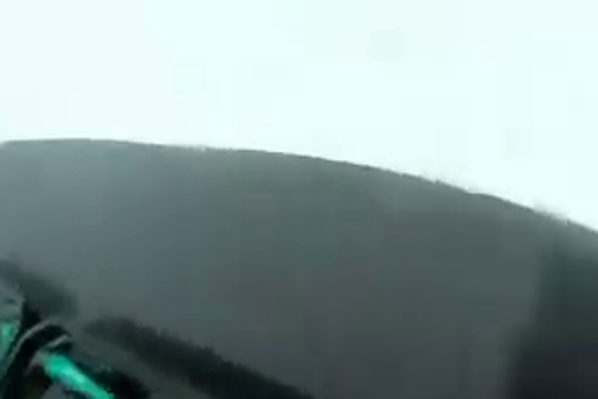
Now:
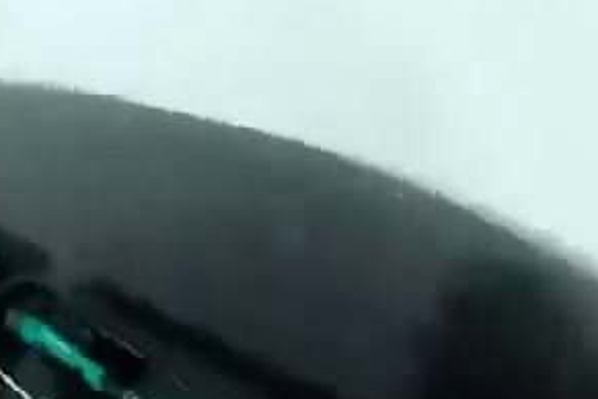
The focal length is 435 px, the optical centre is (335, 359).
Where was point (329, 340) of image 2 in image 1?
[317, 348]
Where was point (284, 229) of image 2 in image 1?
[280, 246]
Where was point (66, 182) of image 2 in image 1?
[87, 228]
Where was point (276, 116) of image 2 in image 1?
[274, 138]
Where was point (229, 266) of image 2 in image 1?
[227, 288]
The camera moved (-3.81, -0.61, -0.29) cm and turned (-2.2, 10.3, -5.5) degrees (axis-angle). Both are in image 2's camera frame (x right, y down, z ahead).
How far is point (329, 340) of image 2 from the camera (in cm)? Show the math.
In image 1: (317, 348)
Lens distortion: small
With the camera's turn undone = (317, 348) rotated by (2.2, -10.3, 5.5) degrees = (239, 325)
Shift in x = 239 - 329 = -90 px
Pixels from centre = 239 - 335 = -96 px
Depth = (focal length * move right - pixels from centre * move ahead) / shift = (435 * (-3.81) - (-96) * (-0.29)) / (-90) = (-1657.35 - 27.84) / (-90) = -1685.19 / (-90) = 18.7 cm
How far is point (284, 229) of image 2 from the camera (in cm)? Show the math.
In image 1: (280, 246)
Lens distortion: small
With the camera's turn undone = (280, 246) rotated by (2.2, -10.3, 5.5) degrees = (210, 214)
Shift in x = 210 - 284 = -74 px
Pixels from centre = 210 - 335 = -125 px
Depth = (focal length * move right - pixels from centre * move ahead) / shift = (435 * (-3.81) - (-125) * (-0.29)) / (-74) = (-1657.35 - 36.25) / (-74) = -1693.6 / (-74) = 22.9 cm
